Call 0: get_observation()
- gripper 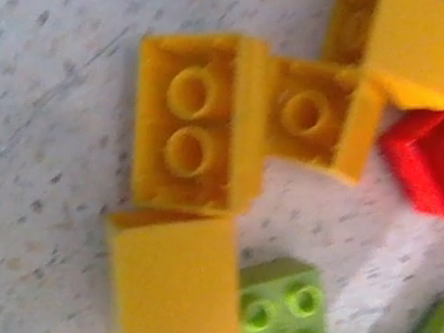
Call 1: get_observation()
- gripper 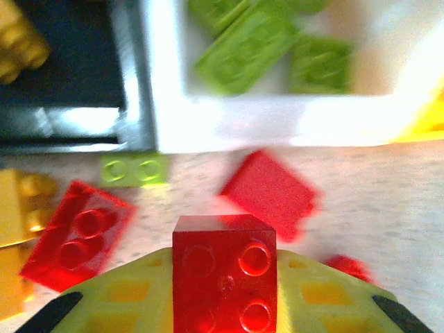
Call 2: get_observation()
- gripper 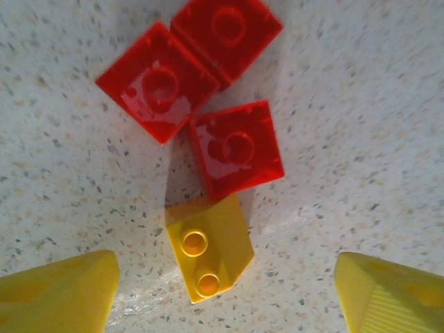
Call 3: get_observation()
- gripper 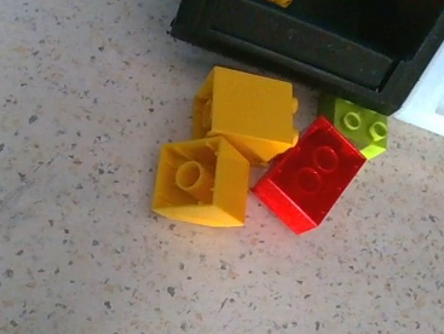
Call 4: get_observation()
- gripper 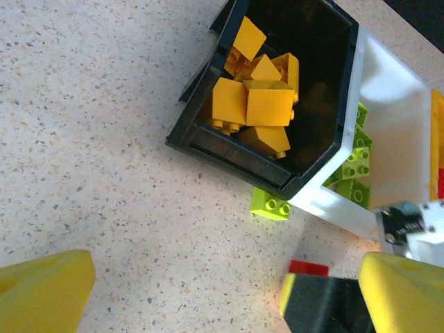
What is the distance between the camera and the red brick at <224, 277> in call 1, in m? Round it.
0.08
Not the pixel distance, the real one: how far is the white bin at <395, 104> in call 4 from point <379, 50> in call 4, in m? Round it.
0.08
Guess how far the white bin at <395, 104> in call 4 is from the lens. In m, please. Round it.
0.32
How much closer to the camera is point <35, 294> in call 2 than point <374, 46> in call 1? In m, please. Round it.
0.06
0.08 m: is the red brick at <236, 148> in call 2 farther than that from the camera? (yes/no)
Yes.
